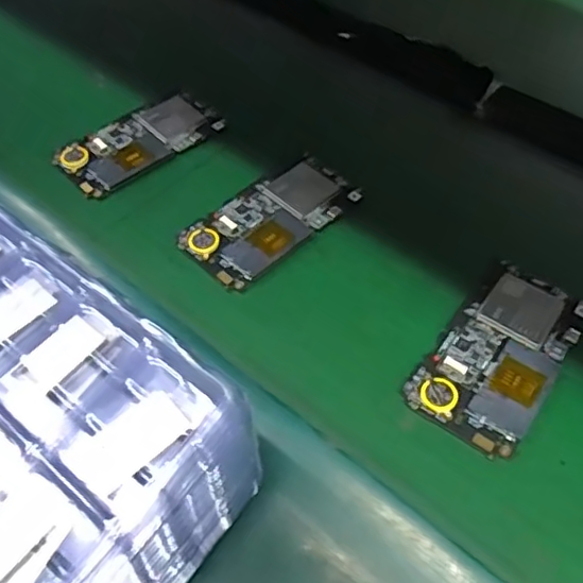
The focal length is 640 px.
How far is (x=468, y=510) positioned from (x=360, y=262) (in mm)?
172

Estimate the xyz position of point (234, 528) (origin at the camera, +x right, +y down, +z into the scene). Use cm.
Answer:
(-2.8, 11.6, 31.5)

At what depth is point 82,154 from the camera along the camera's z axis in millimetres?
481

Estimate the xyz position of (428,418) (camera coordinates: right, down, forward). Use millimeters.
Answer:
(76, 70, 355)

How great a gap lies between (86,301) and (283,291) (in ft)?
0.47

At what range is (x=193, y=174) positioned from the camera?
18.65 inches

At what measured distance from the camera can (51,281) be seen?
31.5 cm

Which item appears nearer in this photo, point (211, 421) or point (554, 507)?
point (211, 421)

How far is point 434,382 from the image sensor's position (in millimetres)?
363

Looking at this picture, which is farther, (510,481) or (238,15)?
(238,15)

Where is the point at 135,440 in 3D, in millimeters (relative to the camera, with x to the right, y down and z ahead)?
(-64, 61, 264)

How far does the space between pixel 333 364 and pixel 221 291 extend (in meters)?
0.09

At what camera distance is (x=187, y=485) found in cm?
24.9

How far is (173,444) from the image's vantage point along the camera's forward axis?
0.850 feet

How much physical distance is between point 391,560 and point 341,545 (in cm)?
2.4

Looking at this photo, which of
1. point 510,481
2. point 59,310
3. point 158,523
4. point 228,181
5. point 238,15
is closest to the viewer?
point 158,523

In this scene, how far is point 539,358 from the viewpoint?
373mm

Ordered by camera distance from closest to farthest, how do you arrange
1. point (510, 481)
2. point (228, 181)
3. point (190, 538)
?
1. point (190, 538)
2. point (510, 481)
3. point (228, 181)

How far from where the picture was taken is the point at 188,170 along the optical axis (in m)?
0.48

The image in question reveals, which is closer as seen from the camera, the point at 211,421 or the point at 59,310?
the point at 211,421

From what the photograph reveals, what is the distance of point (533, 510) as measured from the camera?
0.33 meters

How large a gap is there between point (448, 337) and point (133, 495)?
21.3cm

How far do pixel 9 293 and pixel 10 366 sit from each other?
45 millimetres
